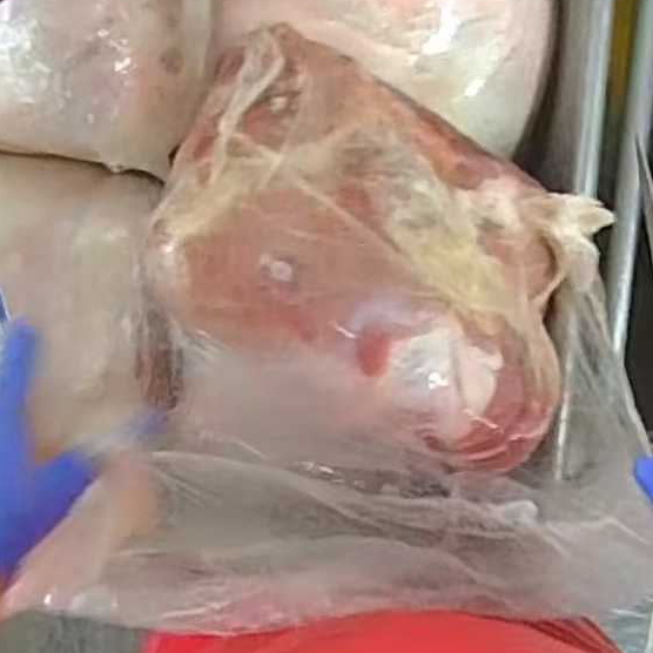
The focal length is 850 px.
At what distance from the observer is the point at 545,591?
0.575 metres

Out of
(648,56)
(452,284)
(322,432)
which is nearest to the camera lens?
(452,284)

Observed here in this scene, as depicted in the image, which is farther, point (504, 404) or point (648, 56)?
point (648, 56)

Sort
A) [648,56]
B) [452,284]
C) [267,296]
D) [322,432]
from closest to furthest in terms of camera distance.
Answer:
[267,296]
[452,284]
[322,432]
[648,56]

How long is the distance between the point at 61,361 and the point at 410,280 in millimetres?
338

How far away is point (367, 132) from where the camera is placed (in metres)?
0.661

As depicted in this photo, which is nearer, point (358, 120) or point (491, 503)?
point (491, 503)

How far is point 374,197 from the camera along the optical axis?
63.2 cm

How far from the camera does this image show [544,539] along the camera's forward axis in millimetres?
585

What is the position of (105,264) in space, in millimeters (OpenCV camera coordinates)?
(-196, -54, 775)

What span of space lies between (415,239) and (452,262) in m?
0.034

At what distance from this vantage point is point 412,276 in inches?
24.26

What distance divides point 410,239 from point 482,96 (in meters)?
0.222

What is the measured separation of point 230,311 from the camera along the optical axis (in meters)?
0.593

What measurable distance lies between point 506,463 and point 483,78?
1.162ft

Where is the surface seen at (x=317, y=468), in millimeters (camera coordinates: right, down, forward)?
(-7, 119, 708)

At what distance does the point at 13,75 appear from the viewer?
69.4 cm

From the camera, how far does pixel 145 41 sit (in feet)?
2.300

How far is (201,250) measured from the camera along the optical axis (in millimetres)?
569

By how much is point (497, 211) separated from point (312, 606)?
34.6cm

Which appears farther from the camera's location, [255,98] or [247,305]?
[255,98]

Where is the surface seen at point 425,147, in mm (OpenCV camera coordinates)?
(78, -140, 680)
